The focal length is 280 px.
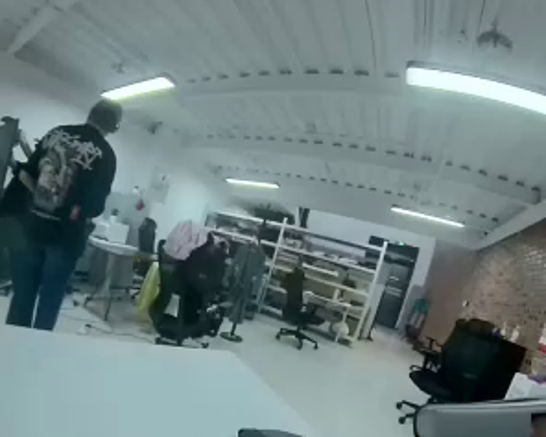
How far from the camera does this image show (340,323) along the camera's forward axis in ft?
14.504

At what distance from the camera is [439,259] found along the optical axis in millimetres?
4611

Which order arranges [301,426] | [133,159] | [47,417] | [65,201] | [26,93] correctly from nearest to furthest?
[47,417], [301,426], [65,201], [26,93], [133,159]

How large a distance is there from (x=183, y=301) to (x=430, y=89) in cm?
259.7

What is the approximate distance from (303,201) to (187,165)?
7.442 feet

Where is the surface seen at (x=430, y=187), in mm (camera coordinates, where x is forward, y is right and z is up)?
(4075, 2337, 536)

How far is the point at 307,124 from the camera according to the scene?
11.772ft

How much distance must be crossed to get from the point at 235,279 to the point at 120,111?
2234 mm

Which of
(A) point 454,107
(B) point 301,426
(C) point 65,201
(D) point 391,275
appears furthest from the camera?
(D) point 391,275

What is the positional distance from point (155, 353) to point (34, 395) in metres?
0.331

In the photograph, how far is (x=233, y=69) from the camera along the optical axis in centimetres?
283.8

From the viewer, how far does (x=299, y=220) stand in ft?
17.503

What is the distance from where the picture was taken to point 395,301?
4.897 metres

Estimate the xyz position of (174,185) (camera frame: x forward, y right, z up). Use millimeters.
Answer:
(4908, -1751, 647)

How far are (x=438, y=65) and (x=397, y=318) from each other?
14.330 feet

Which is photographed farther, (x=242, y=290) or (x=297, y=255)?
(x=297, y=255)

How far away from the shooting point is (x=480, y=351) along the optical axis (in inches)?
84.60

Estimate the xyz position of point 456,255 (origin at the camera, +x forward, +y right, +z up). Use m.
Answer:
(4.511, 3.186, -0.497)

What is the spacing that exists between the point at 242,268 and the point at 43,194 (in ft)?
7.467

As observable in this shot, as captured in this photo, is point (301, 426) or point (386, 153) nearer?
point (301, 426)

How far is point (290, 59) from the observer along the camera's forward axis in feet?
8.344

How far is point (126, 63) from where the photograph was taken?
9.599 feet

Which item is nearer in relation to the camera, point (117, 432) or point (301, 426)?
point (117, 432)
